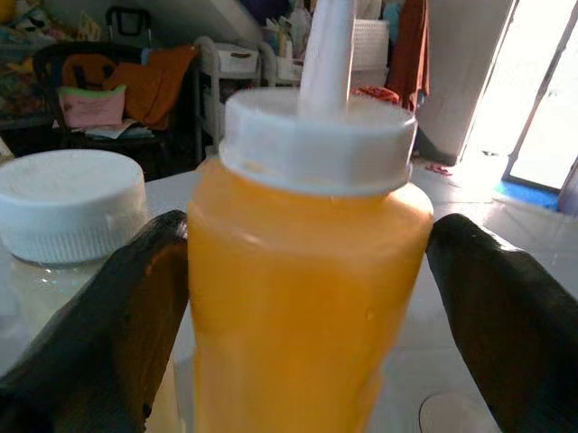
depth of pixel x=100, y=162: 0.117m
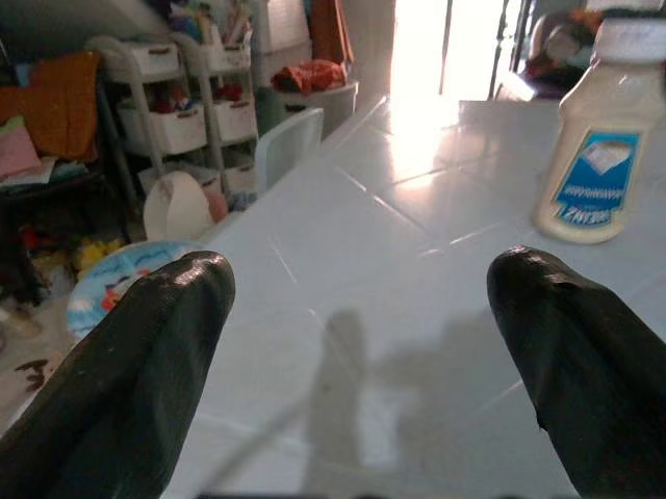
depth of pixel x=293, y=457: 0.170m
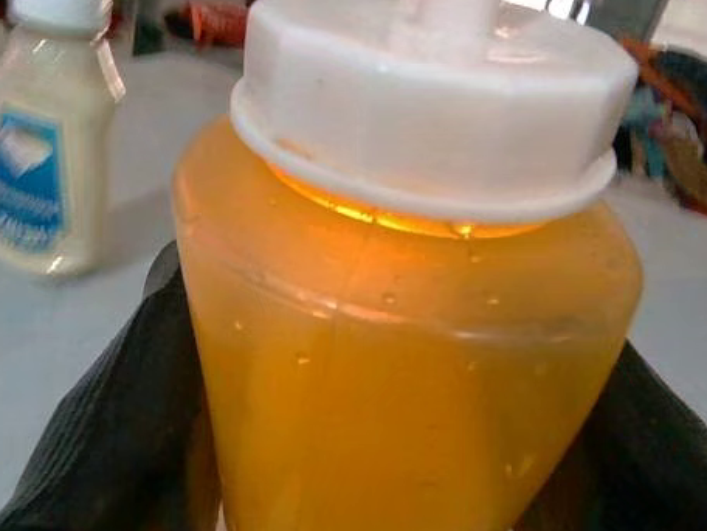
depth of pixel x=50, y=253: 0.275m
